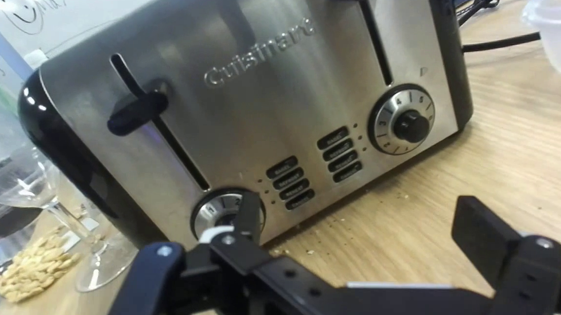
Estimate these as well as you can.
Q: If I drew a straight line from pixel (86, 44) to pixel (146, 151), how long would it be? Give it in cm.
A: 6.6 centimetres
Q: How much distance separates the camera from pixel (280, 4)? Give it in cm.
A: 20.4 centimetres
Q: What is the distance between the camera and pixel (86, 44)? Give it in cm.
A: 19.8 centimetres
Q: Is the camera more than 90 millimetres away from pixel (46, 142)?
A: yes
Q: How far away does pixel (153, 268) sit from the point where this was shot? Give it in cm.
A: 9.9 centimetres
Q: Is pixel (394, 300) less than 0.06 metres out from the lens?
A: no
